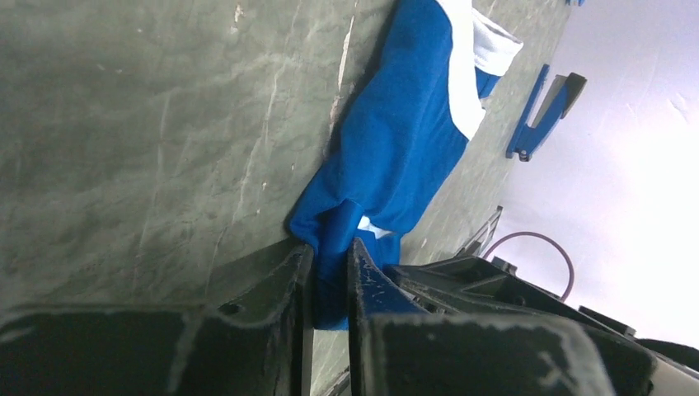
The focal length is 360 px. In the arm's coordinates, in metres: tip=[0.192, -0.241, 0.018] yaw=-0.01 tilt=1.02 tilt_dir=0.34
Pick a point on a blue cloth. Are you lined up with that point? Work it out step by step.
Blue cloth: pixel (377, 181)
Going straight down, the gripper lands at: (314, 233)
Error right in the picture ≈ 0.018 m
Error up in the picture ≈ 0.024 m
Picture right, in the arm's axes = (cos(yaw), sin(yaw)) = (cos(-0.01), sin(-0.01)) = (1.000, -0.010)
Picture up, in the arm's axes = (-sin(yaw), cos(yaw)) = (0.010, 1.000)
Move = error right × picture right + error up × picture up = 0.018 × (1.000, -0.010) + 0.024 × (0.010, 1.000) = (0.018, 0.024) m
New position = tip + move = (0.192, -0.241) + (0.018, 0.024) = (0.210, -0.217) m
Length of the move = √(0.018² + 0.024²) = 0.030 m
Lined up (within 0.02 m)? 0.030 ≥ 0.02, so no
